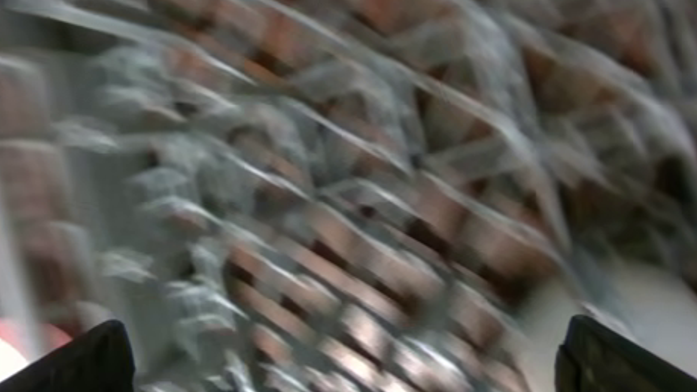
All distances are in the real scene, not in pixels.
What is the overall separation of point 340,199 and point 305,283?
5.0cm

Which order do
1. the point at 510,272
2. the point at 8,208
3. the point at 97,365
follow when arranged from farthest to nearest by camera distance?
the point at 510,272, the point at 8,208, the point at 97,365

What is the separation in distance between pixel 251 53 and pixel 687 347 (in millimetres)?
227

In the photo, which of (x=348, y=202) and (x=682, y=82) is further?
(x=348, y=202)

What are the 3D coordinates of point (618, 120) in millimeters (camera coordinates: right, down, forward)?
(113, -32, 207)

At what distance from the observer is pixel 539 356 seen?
0.225m

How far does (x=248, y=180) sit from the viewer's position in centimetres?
25.7

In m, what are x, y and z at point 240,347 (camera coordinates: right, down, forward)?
(-0.060, 0.084, 0.275)

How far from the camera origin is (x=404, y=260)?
24.5cm

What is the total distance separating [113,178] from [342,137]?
0.120 meters

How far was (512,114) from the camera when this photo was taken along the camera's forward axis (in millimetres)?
217

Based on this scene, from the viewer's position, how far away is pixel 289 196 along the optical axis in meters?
0.254

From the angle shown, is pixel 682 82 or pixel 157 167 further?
pixel 157 167

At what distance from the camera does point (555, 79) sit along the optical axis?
0.213 m

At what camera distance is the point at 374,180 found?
0.788 ft

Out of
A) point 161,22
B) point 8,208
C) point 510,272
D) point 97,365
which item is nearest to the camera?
point 97,365

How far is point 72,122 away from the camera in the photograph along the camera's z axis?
23.4 centimetres

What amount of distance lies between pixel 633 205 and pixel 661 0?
8.3 cm

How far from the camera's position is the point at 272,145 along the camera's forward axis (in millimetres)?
250

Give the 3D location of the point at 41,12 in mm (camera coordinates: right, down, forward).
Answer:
(-150, -89, 232)

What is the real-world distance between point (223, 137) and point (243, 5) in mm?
68

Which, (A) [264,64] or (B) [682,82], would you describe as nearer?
(B) [682,82]

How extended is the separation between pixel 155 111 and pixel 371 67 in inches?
4.84
